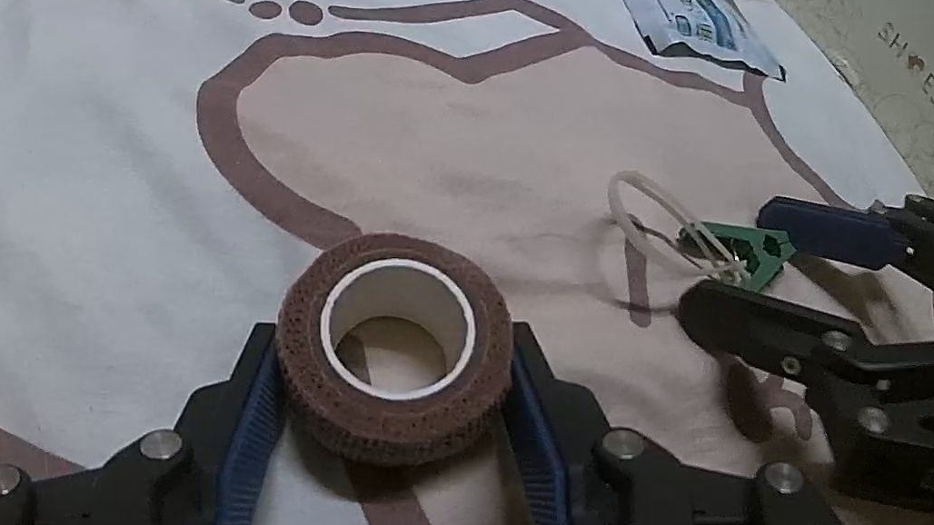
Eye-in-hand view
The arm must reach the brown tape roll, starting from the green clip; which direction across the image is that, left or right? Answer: Left.
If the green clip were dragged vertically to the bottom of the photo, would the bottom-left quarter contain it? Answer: No.
